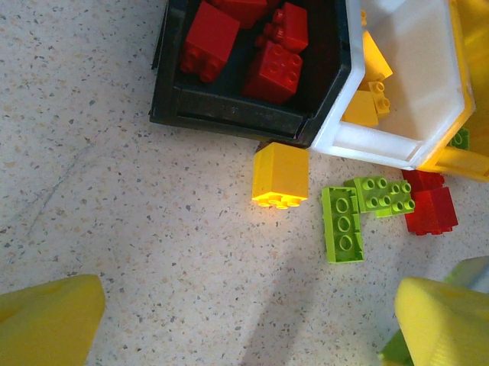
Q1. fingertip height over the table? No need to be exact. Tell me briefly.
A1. I'd estimate 120 mm.

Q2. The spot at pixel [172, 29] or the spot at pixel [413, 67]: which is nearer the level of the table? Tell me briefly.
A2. It's the spot at pixel [413, 67].

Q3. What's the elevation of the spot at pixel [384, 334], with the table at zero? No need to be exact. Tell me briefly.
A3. It's 0 mm up.

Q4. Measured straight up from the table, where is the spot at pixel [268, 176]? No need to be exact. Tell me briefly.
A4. It's 27 mm up.

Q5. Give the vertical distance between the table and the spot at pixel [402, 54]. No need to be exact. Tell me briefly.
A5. It's 33 mm up.

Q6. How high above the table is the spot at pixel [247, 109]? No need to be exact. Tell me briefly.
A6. Its height is 41 mm.

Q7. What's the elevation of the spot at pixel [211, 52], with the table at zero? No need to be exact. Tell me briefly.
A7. Its height is 33 mm.

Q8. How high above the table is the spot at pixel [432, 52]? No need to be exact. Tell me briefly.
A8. Its height is 62 mm.

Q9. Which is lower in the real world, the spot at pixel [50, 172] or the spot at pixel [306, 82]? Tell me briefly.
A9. It's the spot at pixel [50, 172].

